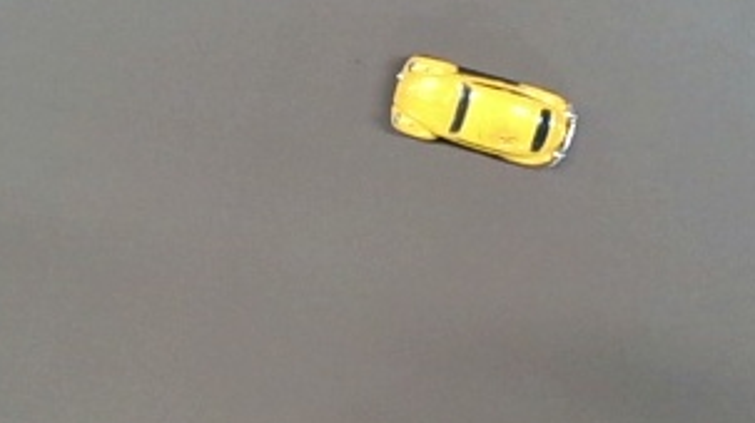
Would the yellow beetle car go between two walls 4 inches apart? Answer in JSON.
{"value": true}
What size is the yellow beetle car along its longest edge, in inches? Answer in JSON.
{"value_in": 4.3}
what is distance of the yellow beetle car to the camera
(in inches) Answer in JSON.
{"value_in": 22.3}
